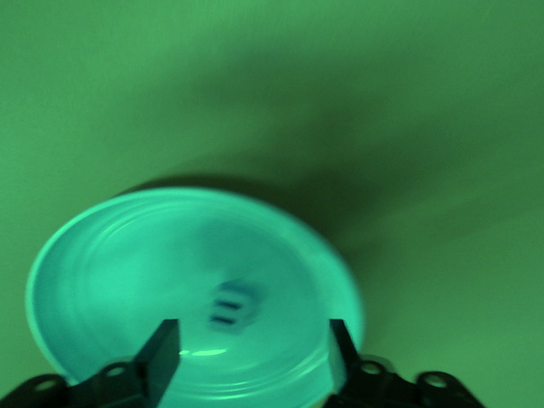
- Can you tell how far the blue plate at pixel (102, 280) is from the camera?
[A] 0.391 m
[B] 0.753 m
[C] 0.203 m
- C
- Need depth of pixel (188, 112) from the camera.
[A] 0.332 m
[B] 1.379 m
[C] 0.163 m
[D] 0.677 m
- C
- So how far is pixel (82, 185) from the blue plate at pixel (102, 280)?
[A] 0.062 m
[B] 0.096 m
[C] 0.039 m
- A
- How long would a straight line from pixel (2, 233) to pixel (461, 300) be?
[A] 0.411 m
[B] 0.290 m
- B
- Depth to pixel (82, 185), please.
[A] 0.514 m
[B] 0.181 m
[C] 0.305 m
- B
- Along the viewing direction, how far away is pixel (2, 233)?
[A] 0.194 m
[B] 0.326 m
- A
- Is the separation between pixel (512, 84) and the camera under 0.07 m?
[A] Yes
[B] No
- B
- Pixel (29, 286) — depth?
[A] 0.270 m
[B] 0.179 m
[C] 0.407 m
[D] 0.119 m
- B
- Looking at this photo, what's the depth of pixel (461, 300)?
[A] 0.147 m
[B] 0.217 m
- B
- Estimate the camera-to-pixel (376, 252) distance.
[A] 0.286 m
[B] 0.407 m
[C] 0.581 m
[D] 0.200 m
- D
